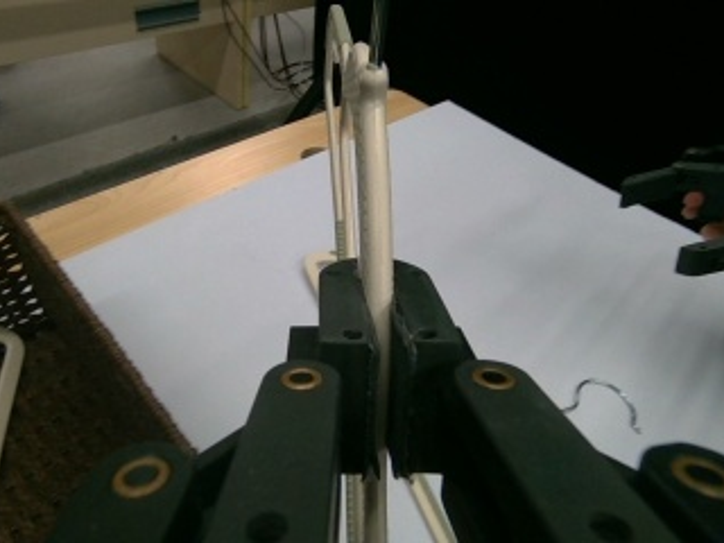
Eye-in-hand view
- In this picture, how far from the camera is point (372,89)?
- 88 millimeters
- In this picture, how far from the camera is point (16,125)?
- 1506 millimeters
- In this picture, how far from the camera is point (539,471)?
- 57 millimeters
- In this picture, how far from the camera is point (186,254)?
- 442 millimeters
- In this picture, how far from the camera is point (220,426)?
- 335 millimeters
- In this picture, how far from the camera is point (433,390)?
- 81 millimeters
